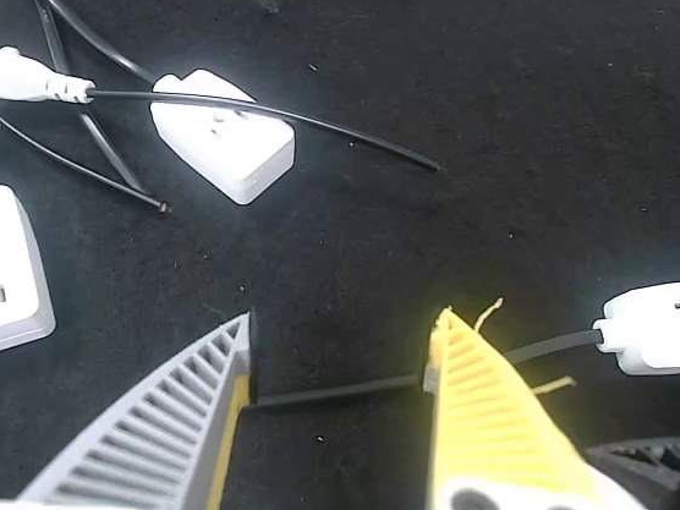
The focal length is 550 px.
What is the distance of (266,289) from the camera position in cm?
18.7

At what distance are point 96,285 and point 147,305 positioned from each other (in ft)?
0.06

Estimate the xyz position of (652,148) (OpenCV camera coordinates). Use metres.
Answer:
(0.135, -0.046, 0.247)

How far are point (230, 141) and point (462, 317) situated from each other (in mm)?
101

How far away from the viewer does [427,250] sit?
205mm

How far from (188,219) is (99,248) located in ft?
0.10

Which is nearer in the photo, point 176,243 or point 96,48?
point 176,243

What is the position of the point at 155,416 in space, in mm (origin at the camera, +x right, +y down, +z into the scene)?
(-30, 26, 90)

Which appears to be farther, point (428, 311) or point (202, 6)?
point (202, 6)

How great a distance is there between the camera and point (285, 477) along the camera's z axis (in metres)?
0.16

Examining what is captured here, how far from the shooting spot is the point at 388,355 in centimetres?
18.5

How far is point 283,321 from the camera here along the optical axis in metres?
0.18

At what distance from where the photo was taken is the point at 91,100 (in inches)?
8.20

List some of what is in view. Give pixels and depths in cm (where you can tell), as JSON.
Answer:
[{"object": "white outlet socket", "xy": [223, 135], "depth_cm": 19.0}, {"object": "black cord", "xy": [330, 391]}]

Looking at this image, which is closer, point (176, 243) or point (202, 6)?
point (176, 243)

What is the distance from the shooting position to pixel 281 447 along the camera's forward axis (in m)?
0.17

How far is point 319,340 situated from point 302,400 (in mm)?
20

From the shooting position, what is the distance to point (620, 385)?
0.640ft
